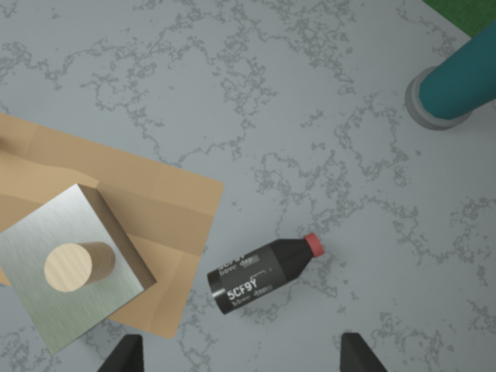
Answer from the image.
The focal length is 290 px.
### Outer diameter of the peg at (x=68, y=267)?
approximately 4.6 centimetres

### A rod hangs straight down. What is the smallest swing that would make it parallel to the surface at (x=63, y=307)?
approximately 90°

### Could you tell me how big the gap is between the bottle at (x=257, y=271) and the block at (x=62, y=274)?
approximately 7.0 centimetres

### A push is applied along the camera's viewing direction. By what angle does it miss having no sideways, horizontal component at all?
approximately 8°

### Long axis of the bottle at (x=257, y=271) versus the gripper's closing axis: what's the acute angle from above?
approximately 26°

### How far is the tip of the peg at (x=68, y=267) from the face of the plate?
approximately 5.4 centimetres

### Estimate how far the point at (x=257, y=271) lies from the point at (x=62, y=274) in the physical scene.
approximately 19.9 centimetres

